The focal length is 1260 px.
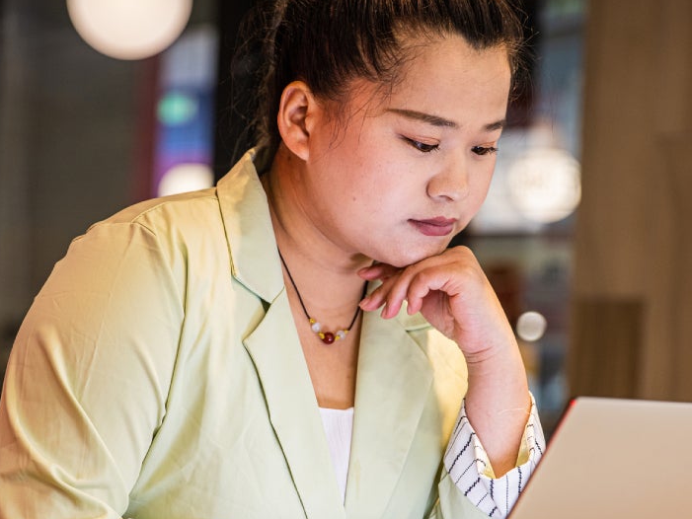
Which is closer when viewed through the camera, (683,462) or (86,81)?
(683,462)

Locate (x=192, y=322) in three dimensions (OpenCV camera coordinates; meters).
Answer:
(-0.16, 0.06, 1.28)

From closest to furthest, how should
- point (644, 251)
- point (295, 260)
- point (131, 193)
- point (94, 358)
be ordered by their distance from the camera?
point (94, 358) → point (295, 260) → point (644, 251) → point (131, 193)

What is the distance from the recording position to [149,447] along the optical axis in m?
1.28

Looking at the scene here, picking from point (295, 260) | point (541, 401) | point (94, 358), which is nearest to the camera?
point (94, 358)

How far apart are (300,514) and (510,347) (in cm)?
29

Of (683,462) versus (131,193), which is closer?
(683,462)

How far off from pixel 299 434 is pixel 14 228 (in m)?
4.10

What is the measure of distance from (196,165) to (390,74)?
3778 millimetres

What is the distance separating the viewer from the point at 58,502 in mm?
1114

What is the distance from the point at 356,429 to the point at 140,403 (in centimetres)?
28

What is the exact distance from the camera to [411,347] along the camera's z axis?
1.49m

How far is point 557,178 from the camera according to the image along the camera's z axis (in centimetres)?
375

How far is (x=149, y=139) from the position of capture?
5.21 m

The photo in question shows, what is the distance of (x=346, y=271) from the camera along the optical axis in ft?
4.90

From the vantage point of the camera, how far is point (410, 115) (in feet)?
4.30

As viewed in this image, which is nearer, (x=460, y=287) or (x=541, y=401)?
(x=460, y=287)

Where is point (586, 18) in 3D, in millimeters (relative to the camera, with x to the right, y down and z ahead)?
(602, -605, 3225)

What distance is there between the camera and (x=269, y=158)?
1.55 meters

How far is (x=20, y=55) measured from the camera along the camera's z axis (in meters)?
5.20

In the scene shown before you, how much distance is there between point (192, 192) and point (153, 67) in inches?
152

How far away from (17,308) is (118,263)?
4126 millimetres

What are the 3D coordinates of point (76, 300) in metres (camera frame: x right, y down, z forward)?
(-0.26, 0.04, 1.21)
